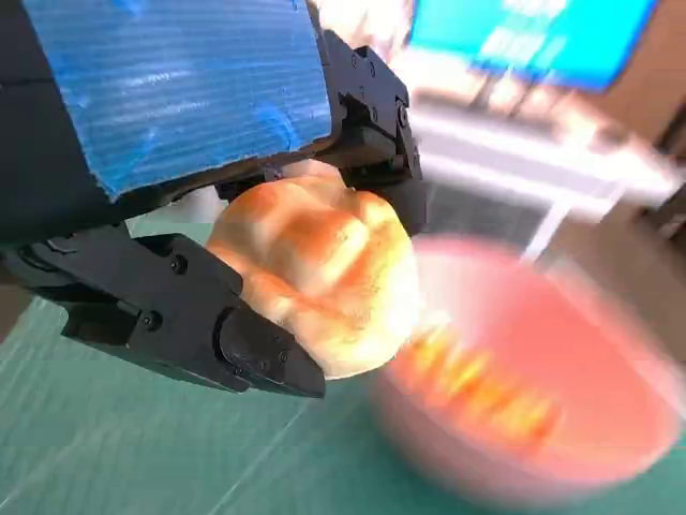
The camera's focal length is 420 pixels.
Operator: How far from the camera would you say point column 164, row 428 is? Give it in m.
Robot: 0.259 m.
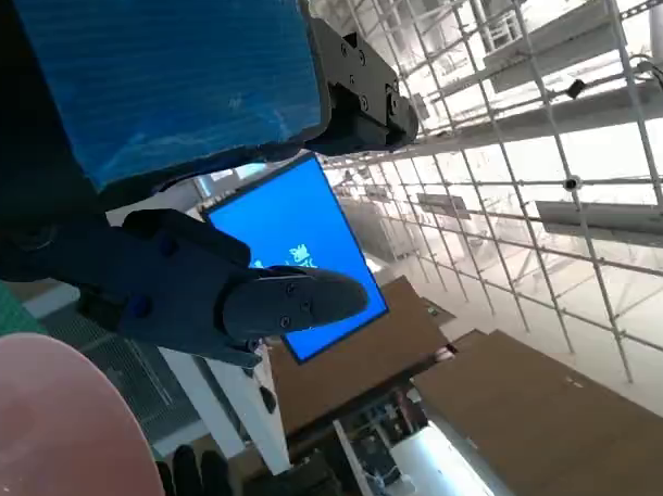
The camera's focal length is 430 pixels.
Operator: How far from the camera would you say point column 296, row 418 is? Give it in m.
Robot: 2.856 m.
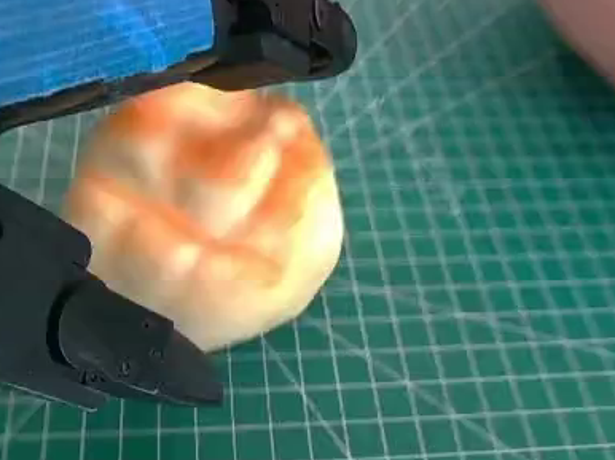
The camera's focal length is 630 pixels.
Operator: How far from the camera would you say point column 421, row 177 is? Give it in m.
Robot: 0.215 m.
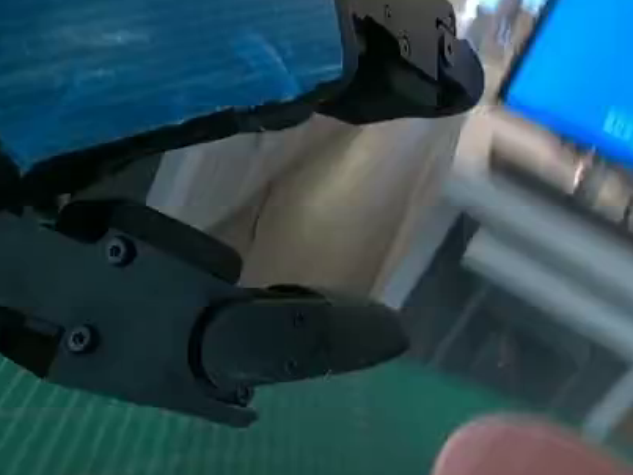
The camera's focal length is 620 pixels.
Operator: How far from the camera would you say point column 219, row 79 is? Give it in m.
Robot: 0.066 m.
